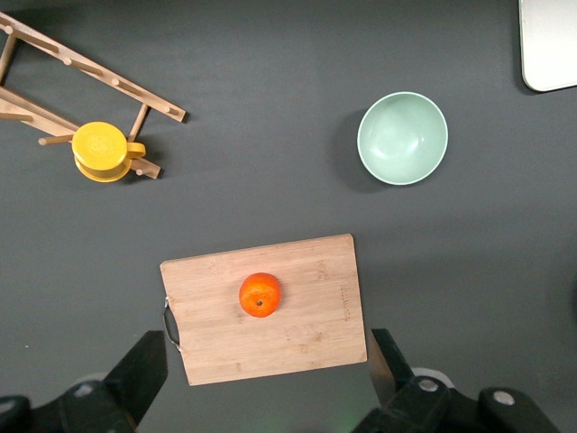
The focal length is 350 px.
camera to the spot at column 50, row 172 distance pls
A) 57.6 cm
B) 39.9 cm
A)
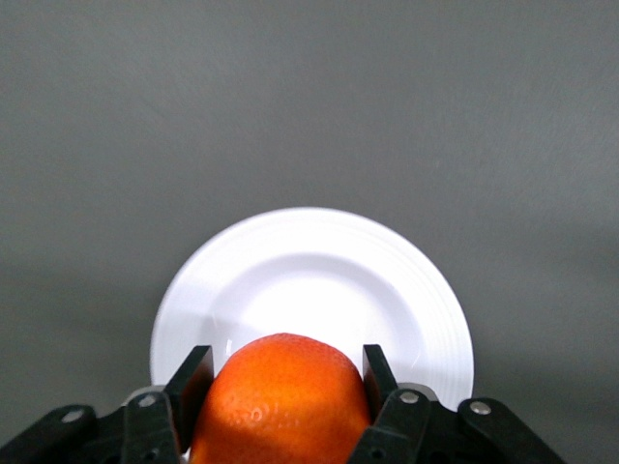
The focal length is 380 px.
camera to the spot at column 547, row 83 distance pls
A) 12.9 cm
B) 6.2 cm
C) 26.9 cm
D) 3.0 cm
C)
